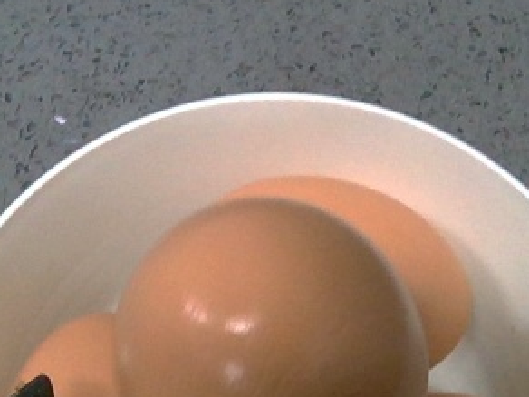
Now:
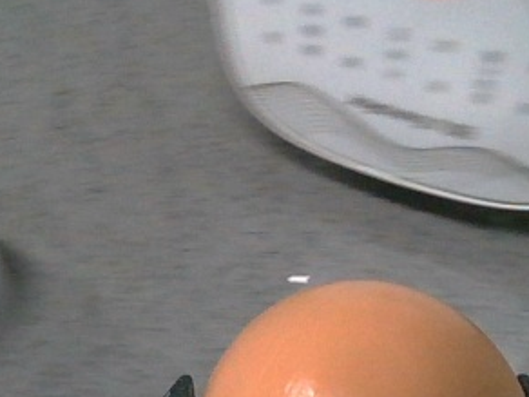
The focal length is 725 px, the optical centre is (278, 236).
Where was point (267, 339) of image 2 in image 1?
moved
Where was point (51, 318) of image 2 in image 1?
out of view
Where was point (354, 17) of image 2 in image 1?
out of view
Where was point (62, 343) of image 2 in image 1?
out of view
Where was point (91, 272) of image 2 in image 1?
out of view
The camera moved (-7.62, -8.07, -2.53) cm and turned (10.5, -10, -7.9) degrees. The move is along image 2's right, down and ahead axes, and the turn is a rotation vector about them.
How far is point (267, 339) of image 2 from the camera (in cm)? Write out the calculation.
In image 1: it moved, so can't triangulate
Estimated depth ≈ 8.3 cm
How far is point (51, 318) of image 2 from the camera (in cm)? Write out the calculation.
In image 1: out of view, so can't triangulate
Estimated depth ≈ 27.2 cm
